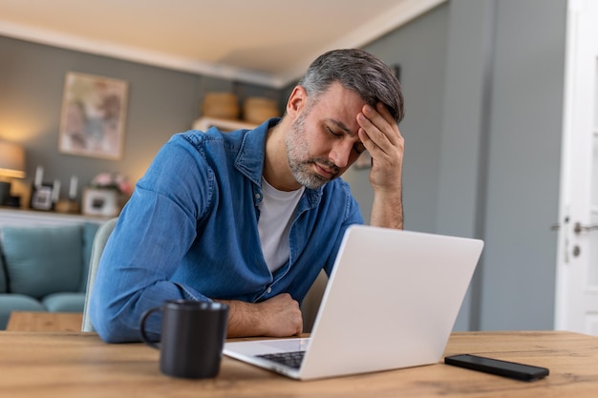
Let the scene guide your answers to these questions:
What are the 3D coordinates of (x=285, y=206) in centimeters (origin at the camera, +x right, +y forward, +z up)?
(-3, 127, -2)

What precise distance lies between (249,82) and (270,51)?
759 mm

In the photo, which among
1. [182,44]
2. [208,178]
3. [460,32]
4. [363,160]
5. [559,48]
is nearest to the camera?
[208,178]

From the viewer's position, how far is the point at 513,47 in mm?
3037

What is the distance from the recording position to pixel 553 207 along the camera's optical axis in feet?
8.84

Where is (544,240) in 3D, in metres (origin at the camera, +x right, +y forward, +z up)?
(1.20, 2.72, -0.21)

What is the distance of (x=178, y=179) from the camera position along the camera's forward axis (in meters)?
1.01

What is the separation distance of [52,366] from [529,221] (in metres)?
2.63

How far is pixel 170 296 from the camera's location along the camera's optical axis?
2.85 ft

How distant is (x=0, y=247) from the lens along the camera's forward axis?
3834 mm

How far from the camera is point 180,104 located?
5664 mm

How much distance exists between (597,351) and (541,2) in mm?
2318

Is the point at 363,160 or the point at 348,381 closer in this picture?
the point at 348,381

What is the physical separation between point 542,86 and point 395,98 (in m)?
2.03

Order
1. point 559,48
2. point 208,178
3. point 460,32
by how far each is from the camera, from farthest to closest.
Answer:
point 460,32 → point 559,48 → point 208,178

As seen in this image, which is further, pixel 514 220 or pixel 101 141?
pixel 101 141

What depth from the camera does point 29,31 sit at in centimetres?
496

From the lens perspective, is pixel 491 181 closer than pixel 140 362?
No

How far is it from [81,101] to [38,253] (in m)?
1.92

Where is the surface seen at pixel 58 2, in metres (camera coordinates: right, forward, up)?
(-1.87, 4.33, 1.53)

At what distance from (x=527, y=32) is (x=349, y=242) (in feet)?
9.15

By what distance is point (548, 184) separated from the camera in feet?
8.94

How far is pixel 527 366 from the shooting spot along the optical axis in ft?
2.73
